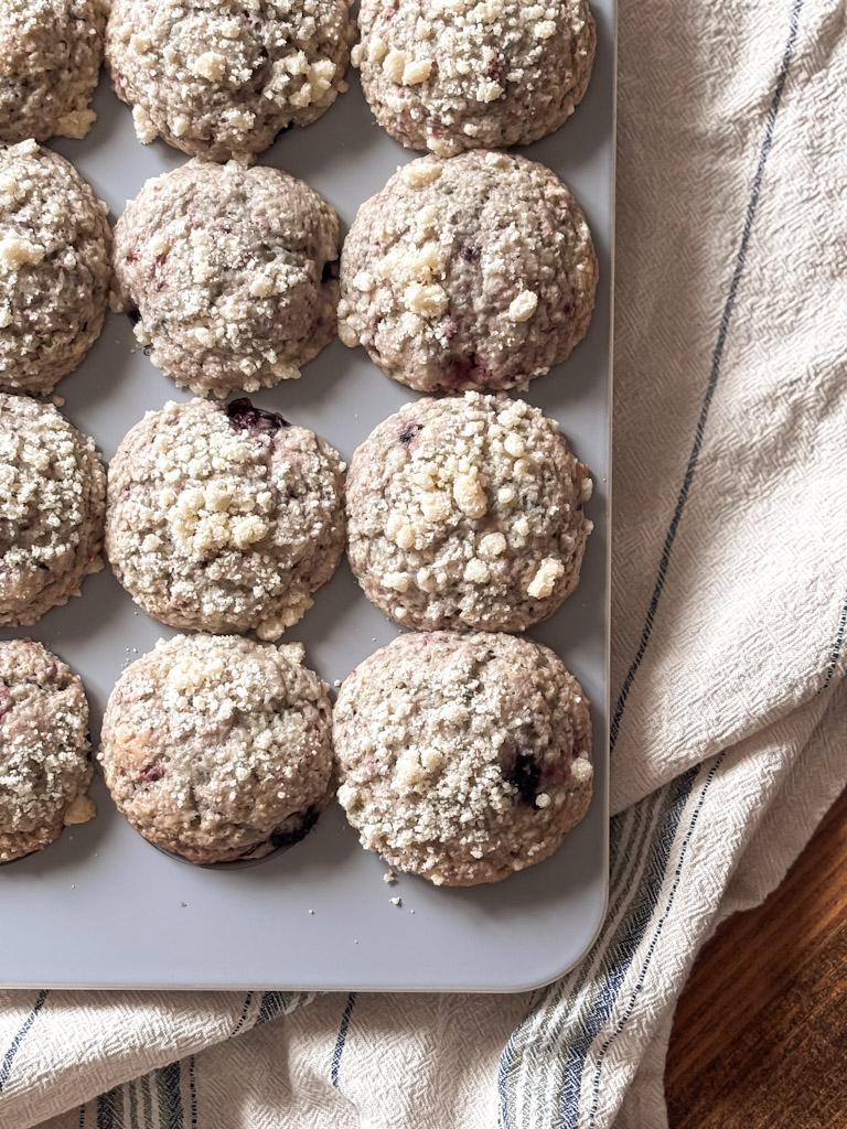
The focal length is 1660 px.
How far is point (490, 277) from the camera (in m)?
0.49
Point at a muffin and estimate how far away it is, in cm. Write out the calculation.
Pixel: (462, 755)
Edges: (333, 726), (591, 783)
Size in pixels = √((591 - 333)² + (783 - 726)²) = 264 px
Real size ≈ 7.8 cm
Depth = focal length × real size / size in pixels = 1660 × 7.8 / 264 = 49.0 cm
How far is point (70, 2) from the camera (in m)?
0.50
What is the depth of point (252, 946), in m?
0.50
